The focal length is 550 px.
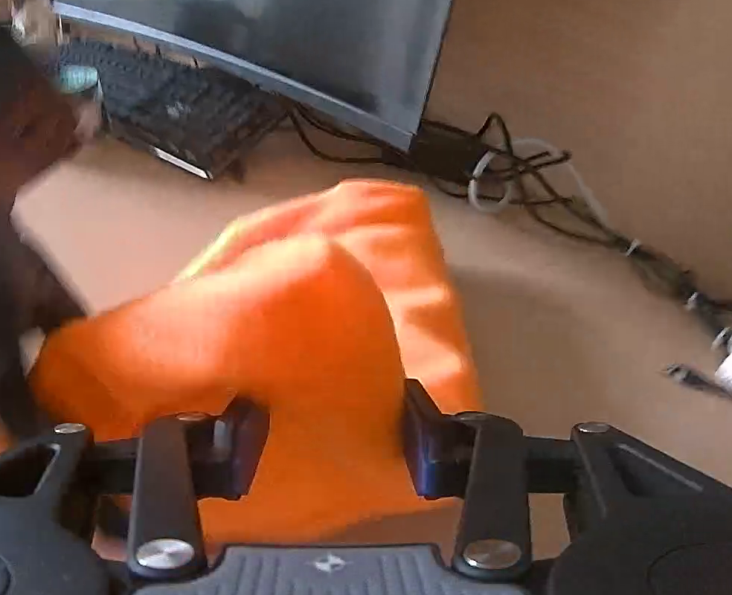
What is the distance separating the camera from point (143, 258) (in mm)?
428

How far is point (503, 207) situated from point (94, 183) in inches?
16.38

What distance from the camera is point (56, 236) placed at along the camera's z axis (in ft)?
1.42

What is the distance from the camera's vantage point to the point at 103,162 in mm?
538

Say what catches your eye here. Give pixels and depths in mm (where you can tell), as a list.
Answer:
- keyboard [174, 107]: 565 mm
- wooden desk [583, 330]: 438 mm
- garment [308, 323]

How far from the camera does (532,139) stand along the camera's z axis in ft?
1.83

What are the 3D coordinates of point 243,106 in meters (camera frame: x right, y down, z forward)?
(-0.127, -0.200, 0.561)

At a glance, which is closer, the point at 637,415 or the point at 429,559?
the point at 429,559

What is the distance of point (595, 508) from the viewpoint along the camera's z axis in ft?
0.23

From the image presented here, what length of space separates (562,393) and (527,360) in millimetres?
38

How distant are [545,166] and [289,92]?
260 millimetres

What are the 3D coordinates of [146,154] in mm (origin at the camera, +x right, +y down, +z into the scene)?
(-234, -152, 558)

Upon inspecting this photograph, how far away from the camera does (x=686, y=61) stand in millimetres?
427

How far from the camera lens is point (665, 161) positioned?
1.574ft

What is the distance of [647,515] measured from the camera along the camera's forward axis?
0.07 meters

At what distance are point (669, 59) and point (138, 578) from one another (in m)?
0.55

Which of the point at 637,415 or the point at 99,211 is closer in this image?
the point at 637,415

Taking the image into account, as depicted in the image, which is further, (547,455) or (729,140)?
(729,140)
